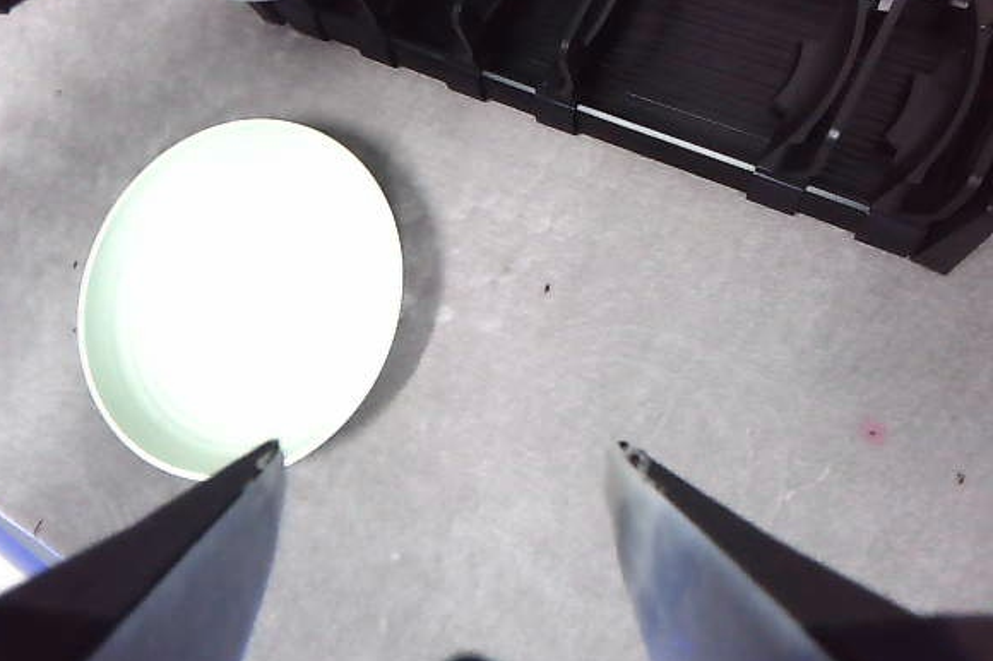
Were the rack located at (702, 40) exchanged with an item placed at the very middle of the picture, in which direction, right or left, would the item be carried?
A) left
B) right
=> B)
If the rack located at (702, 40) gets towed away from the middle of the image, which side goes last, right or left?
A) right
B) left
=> B)
